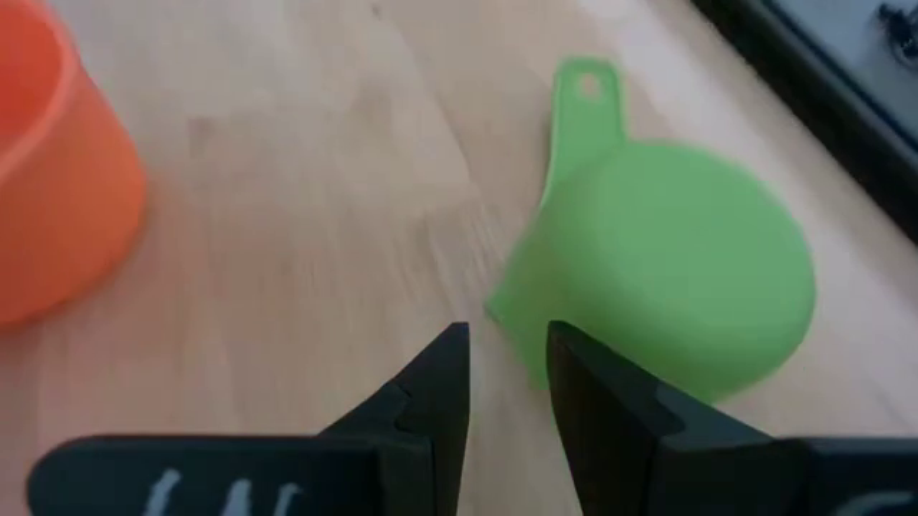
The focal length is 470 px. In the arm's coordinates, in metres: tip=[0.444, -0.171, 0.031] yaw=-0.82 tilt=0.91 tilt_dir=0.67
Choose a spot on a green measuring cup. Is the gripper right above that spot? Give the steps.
Green measuring cup: at (661, 255)
Spot straight below the gripper: (485, 379)
Gap right in the picture ≈ 0.037 m
Gap up in the picture ≈ 0.018 m
Picture right, in the arm's axes = (cos(yaw), sin(yaw)) = (cos(-0.82), sin(-0.82)) = (0.682, -0.731)
Picture up, in the arm's axes = (-sin(yaw), cos(yaw)) = (0.731, 0.682)
Move = gap right × picture right + gap up × picture up = 0.037 × (0.682, -0.731) + 0.018 × (0.731, 0.682) = (0.038, -0.015) m
Target = tip + move = (0.444, -0.171) + (0.038, -0.015) = (0.482, -0.186) m
Distance to move = √(0.038² + (-0.015)²) = 0.041 m
Lined up (within 0.02 m)? 0.041 ≥ 0.02, so no
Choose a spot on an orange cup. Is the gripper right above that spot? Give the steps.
Orange cup: at (72, 174)
Spot straight below the gripper: (485, 379)
Gap right in the picture ≈ -0.101 m
Gap up in the picture ≈ 0.031 m
Picture right, in the arm's axes = (cos(yaw), sin(yaw)) = (cos(-0.82), sin(-0.82)) = (0.682, -0.731)
Picture up, in the arm's axes = (-sin(yaw), cos(yaw)) = (0.731, 0.682)
Move = gap right × picture right + gap up × picture up = -0.101 × (0.682, -0.731) + 0.031 × (0.731, 0.682) = (-0.046, 0.095) m
Target = tip + move = (0.444, -0.171) + (-0.046, 0.095) = (0.398, -0.076) m
Distance to move = √((-0.046)² + 0.095²) = 0.106 m
Lined up (within 0.02 m)? 0.106 ≥ 0.02, so no
